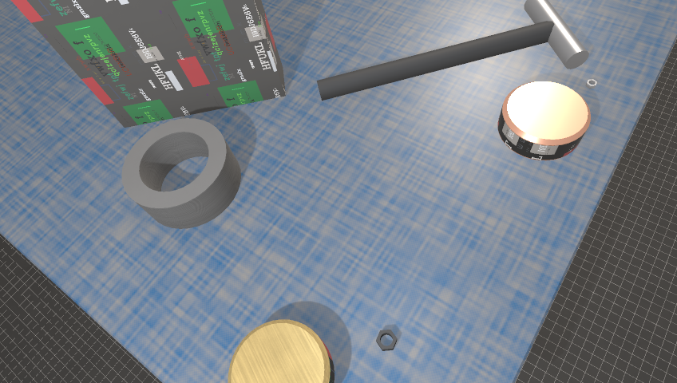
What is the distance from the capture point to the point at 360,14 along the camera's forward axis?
605mm

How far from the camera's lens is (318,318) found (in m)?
0.401

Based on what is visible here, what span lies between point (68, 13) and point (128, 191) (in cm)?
17.7

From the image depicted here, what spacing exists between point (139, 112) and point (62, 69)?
0.201 metres

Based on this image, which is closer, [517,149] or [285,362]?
[285,362]

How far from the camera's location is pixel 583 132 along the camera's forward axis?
426 mm

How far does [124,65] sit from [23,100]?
25.0 centimetres

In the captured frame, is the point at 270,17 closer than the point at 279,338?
No

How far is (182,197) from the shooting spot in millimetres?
430

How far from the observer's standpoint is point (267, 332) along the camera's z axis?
1.199 feet

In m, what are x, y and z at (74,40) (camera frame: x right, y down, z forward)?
(-0.267, -0.153, 0.438)

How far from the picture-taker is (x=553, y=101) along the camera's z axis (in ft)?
1.462

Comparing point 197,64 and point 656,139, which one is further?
point 656,139

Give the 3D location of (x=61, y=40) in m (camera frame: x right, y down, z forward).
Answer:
(-0.280, -0.152, 0.436)

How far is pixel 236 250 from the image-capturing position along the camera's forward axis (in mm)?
447

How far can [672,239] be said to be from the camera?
3.652ft

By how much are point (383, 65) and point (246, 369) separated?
0.363m
